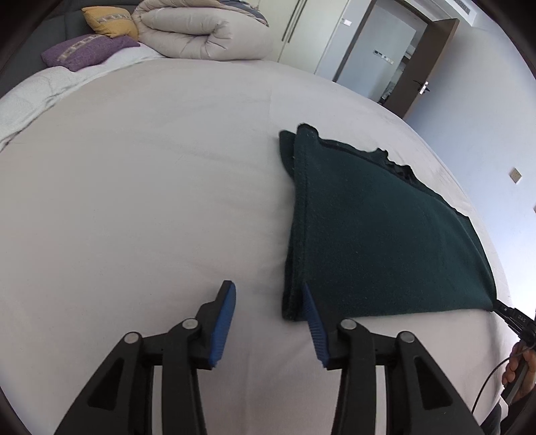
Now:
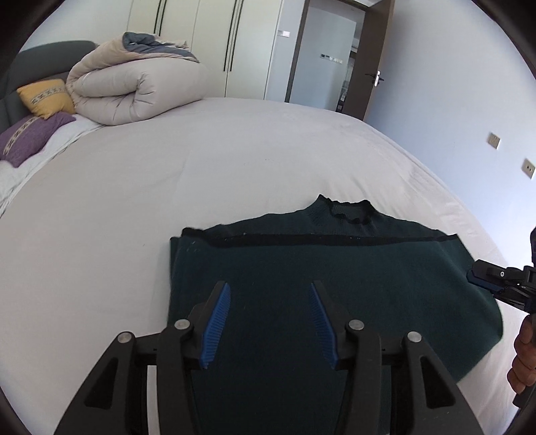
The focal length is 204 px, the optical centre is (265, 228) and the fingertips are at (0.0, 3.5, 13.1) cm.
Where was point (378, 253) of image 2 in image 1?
[417, 194]
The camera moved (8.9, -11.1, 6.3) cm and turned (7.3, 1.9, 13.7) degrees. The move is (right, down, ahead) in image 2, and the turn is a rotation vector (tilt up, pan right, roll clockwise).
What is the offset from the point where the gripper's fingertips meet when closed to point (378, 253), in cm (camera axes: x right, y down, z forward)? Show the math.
Same point in image 1: (417, 194)
Lens distortion: too large to triangulate
Depth ≈ 22.2 cm
Right of the camera ≈ 13.8 cm
Down from the camera ≈ 3.2 cm
From the fingertips = (right, down, depth) − fingertips = (13.8, 3.2, 22.2) − (0.0, 3.5, 13.1) = (13.8, -0.3, 9.1) cm
Would the fingertips close on that exact spot? no
